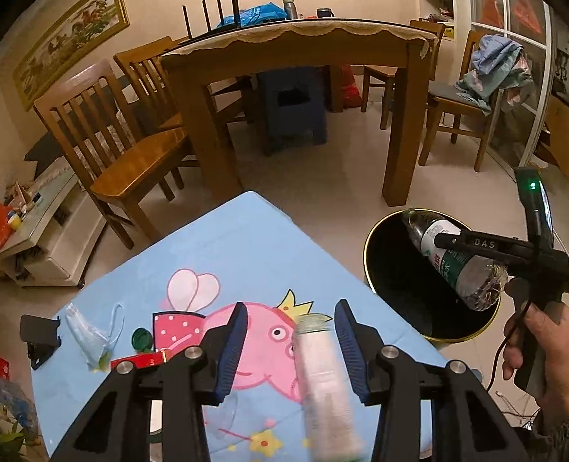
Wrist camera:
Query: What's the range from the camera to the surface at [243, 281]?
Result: 29.3 centimetres.
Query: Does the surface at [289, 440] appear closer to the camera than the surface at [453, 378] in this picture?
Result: Nope.
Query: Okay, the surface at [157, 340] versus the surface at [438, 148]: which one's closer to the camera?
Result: The surface at [157, 340].
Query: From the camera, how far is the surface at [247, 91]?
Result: 112.8 centimetres.
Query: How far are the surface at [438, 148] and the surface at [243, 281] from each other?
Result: 157.0 centimetres.
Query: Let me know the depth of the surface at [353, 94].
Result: 173.6 centimetres.
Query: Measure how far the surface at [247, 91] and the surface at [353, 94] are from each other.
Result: 106.9 centimetres.
